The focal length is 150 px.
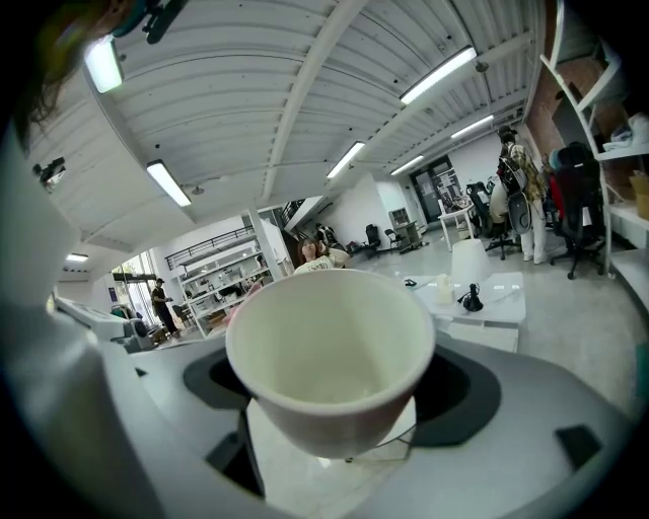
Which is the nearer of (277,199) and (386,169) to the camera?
(277,199)

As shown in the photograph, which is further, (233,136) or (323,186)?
(323,186)

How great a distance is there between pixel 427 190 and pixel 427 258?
3.482 meters

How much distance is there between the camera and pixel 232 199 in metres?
3.267

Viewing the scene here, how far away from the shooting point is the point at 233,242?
3.248m

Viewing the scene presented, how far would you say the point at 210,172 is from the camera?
2049mm

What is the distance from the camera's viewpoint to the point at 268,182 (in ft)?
10.106

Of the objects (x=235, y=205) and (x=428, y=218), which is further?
(x=428, y=218)

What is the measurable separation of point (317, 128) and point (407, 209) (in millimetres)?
4133

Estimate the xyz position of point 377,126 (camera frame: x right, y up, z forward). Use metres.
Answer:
(0.966, 2.662, 2.443)

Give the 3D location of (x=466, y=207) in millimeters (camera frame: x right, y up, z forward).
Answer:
(2648, 989, 2291)

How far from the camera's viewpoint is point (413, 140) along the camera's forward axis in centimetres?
330.3

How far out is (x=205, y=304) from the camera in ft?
8.668

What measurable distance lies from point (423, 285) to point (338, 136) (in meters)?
2.999

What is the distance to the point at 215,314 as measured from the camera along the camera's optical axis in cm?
293.8

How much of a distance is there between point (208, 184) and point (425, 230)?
6570 mm

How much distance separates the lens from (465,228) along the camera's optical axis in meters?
2.892
